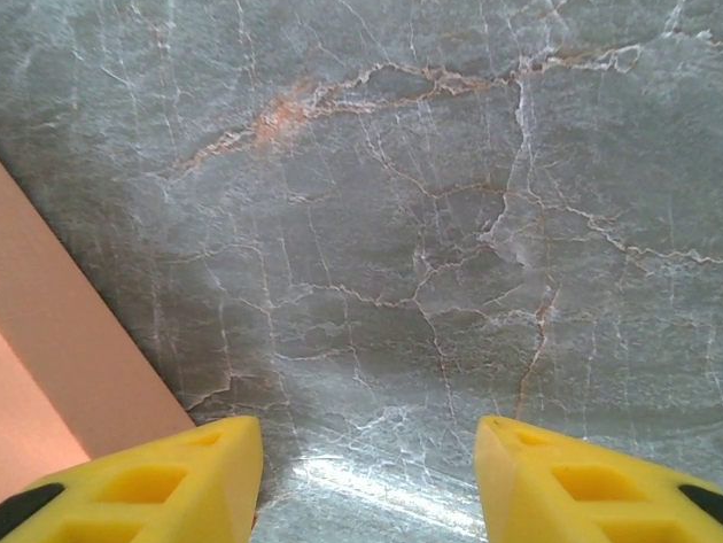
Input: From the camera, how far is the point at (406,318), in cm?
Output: 11.8 cm
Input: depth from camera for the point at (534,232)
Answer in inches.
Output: 4.3 in
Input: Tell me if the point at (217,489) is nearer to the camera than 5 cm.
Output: no
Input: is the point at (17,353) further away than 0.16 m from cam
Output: no
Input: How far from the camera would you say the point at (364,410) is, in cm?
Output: 12.3 cm
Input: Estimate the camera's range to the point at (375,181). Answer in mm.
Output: 116 mm
